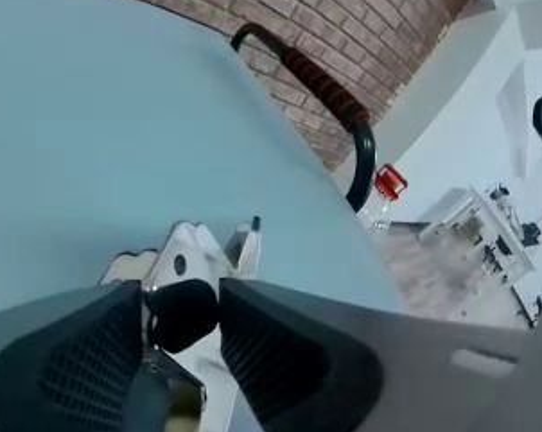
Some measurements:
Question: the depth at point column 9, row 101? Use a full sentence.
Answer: Point column 9, row 101 lies at roughly 0.117 meters from the camera.

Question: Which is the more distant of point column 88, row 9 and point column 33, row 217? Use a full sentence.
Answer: As for point column 88, row 9 and point column 33, row 217, the farther away is point column 88, row 9.

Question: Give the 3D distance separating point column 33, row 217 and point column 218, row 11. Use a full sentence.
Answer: The actual distance between point column 33, row 217 and point column 218, row 11 is close to 0.678 meters.

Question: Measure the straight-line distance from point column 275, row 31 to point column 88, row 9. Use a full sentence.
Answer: A straight line from point column 275, row 31 to point column 88, row 9 would be 0.536 meters long.

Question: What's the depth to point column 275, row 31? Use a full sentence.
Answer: From where the picture was taken, point column 275, row 31 is about 0.663 meters away.

